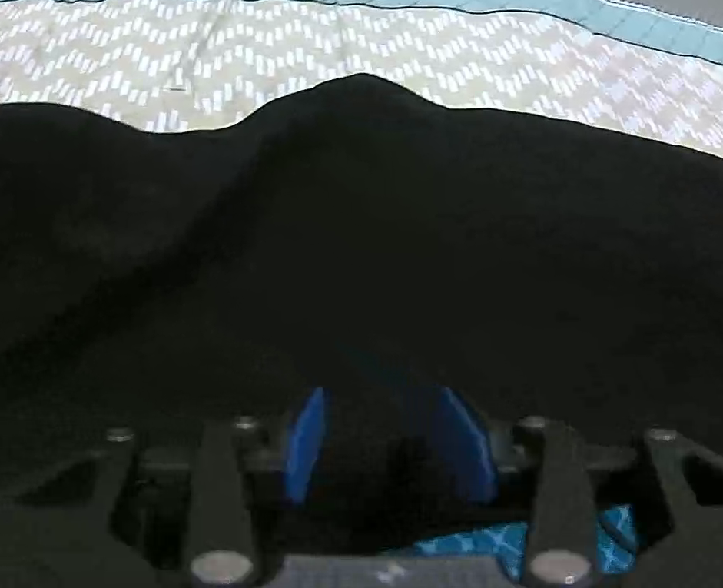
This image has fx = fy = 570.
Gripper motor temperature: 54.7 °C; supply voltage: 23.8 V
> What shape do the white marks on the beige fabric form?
Zigzag lines
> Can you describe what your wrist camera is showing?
My open gripper with blue finger pads is over a large piece of black fabric, with a beige and white patterned fabric beyond it and a bit of blue patterned material near the bottom.
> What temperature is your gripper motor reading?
54.7 °C
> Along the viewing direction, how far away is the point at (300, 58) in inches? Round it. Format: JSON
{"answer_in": 13}
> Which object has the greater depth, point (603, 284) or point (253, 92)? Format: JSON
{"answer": "point (253, 92)"}
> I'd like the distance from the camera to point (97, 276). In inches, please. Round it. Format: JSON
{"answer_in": 8}
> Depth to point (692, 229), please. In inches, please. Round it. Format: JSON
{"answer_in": 11}
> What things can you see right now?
I see black fabric, a beige and white patterned fabric with a light blue border, some blue patterned material, and my gripper.
